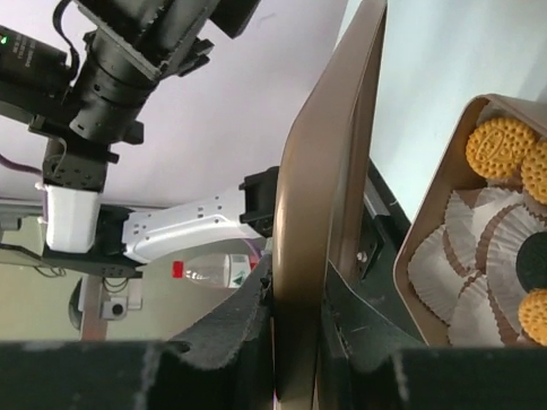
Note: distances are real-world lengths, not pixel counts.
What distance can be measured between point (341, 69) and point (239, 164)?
80.1 centimetres

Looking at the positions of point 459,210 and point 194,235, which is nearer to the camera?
point 459,210

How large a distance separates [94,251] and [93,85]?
0.308m

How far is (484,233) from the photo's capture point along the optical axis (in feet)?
1.095

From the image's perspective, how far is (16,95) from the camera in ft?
1.142

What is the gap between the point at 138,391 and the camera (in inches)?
1.29

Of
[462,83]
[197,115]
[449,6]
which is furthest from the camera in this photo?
[197,115]

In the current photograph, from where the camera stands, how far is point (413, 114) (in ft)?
1.599

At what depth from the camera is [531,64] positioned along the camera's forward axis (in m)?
0.326

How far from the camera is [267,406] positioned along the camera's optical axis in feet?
0.300

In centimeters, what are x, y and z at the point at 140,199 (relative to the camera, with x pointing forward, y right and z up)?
(93.0, -27.3, 1.2)

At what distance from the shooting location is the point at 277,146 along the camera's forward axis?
0.900 meters

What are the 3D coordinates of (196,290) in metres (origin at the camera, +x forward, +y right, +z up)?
(1.046, -0.180, -0.201)

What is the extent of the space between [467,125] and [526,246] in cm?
9.7

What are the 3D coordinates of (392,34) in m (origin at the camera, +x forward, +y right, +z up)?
(0.547, 0.150, 0.214)

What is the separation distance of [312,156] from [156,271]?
0.932m

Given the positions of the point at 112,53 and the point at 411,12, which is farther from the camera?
the point at 411,12

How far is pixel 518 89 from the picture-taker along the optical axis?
338mm

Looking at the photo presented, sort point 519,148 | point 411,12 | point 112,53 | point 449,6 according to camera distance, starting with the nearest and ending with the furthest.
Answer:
1. point 519,148
2. point 112,53
3. point 449,6
4. point 411,12

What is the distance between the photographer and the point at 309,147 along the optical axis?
0.291ft

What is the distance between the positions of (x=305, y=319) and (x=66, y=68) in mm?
338

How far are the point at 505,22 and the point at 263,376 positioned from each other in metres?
0.385

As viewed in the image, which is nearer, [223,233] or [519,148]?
[519,148]
